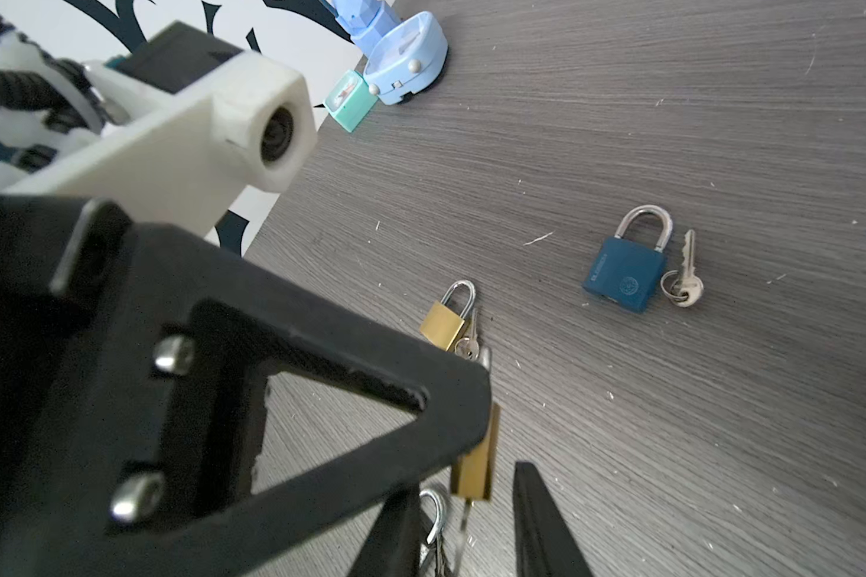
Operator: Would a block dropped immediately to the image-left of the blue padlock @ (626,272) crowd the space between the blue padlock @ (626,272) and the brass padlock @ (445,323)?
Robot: yes
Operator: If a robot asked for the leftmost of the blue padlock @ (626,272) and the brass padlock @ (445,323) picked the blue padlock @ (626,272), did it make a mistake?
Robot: yes
